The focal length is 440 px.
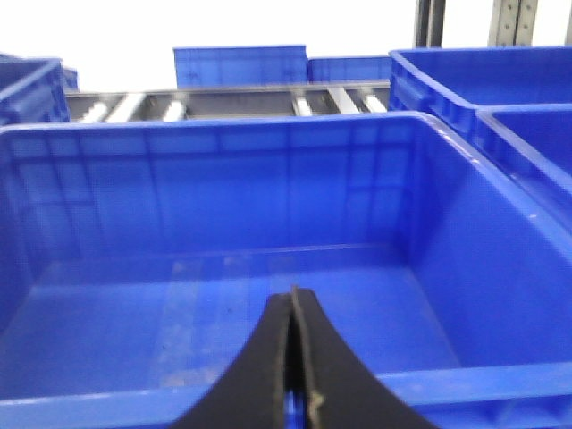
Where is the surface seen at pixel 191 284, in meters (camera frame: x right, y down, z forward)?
(-0.100, 0.081, 0.447)

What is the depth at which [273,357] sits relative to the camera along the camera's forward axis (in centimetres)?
8.2

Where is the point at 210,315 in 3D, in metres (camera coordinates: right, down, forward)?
(-0.074, 0.103, 0.412)

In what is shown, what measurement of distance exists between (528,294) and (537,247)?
31mm

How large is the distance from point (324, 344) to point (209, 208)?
383mm

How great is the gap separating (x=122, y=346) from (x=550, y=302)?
0.328 metres

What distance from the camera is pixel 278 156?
17.04 inches

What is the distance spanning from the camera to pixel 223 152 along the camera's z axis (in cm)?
42.6

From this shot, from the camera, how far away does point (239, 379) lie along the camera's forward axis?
75mm

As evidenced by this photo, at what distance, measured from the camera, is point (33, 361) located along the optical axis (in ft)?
1.206

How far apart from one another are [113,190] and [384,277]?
288 mm

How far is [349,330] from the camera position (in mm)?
393

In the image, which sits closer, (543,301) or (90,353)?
(543,301)

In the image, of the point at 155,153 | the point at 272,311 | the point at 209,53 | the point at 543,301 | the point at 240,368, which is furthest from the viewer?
the point at 209,53

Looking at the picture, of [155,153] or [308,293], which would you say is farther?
[155,153]

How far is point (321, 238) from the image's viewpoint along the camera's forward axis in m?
0.486

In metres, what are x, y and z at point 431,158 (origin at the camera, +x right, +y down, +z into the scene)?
(0.130, -0.043, 0.402)

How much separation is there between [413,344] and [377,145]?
18.9 centimetres

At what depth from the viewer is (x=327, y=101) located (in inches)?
36.98

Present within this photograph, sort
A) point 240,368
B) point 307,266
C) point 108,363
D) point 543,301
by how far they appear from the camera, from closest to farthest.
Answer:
point 240,368, point 543,301, point 108,363, point 307,266

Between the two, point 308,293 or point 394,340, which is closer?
point 308,293

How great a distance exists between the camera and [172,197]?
448mm

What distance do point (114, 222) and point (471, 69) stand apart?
56.8 centimetres
